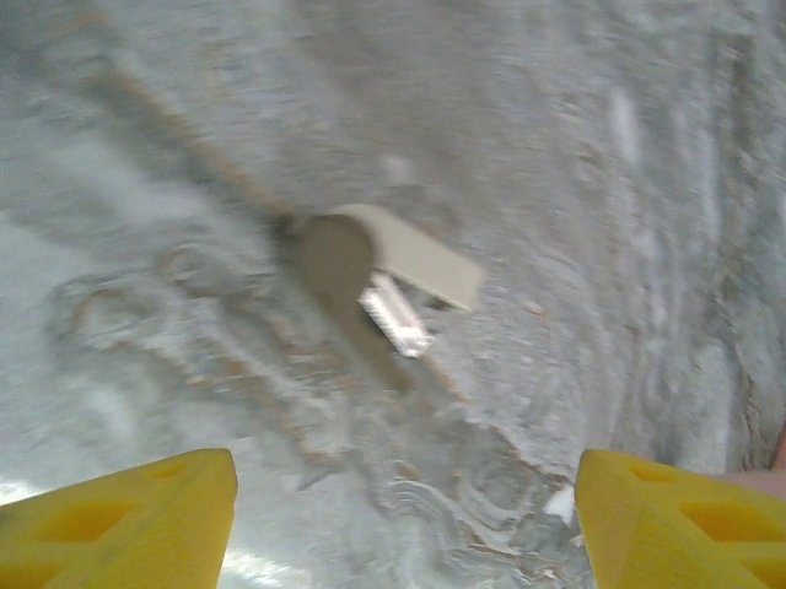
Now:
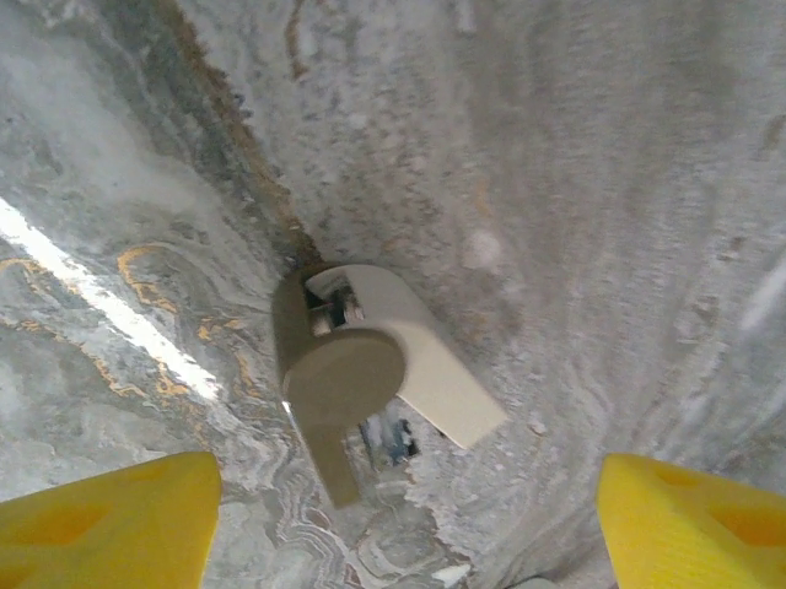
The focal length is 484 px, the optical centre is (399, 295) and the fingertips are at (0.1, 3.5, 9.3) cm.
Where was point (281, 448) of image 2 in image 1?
[341, 400]
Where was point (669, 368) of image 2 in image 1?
[598, 214]
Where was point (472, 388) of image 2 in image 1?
[437, 248]
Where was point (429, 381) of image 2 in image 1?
[401, 251]
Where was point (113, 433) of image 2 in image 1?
[207, 430]
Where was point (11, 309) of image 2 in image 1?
[101, 336]
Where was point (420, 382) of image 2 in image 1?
[395, 250]
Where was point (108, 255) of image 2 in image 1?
[152, 268]
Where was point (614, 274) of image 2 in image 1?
[499, 152]
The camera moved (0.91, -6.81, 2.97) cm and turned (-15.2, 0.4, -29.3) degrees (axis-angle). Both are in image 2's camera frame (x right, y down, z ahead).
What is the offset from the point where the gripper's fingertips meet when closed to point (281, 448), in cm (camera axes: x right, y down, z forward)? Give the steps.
In image 1: (341, 400)
Lens distortion: small
Without the rotation = (341, 400) rotated by (15.2, -0.4, 29.3) degrees = (327, 233)
Disparity in y = 233 - 448 = -215 px
Pixels from centre = 233 - 295 = -62 px
Depth = (focal length * move down - pixels from centre * move ahead) / disparity = (484 * (-6.81) - (-62) * 2.97) / (-215) = (-3296.04 - (-184.14)) / (-215) = -3111.9 / (-215) = 14.5 cm
Right of the camera = (x - centre x) * depth / focal length = (281 - 399) * 14.5 / 484 = -3.5 cm
Down from the camera = (y - centre y) * depth / focal length = (448 - 295) * 14.5 / 484 = 4.6 cm
From the fingertips = (right, down, depth) - fingertips = (-3.5, 4.6, 14.5) - (0.1, 3.5, 9.3) = (-3.6, 1.1, 5.2) cm
Would closing now pinch that exact spot? no
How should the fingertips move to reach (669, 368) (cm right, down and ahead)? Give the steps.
In image 1: (598, 214)
Lens distortion: small
Without the rotation = (598, 214) rotated by (15.2, -0.4, 29.3) degrees = (652, 196)
Disparity in y = 196 - 368 = -172 px
Pixels from centre = 196 - 295 = -99 px
Depth = (focal length * move down - pixels from centre * move ahead) / disparity = (484 * (-6.81) - (-99) * 2.97) / (-172) = (-3296.04 - (-294.03)) / (-172) = -3002.01 / (-172) = 17.5 cm
Right of the camera ~ 9.9 cm
Down from the camera ~ 2.7 cm
From the fingertips = (right, down, depth) - fingertips = (9.9, 2.7, 17.5) - (0.1, 3.5, 9.3) = (9.8, -0.8, 8.2) cm
Would closing now pinch that exact spot? no
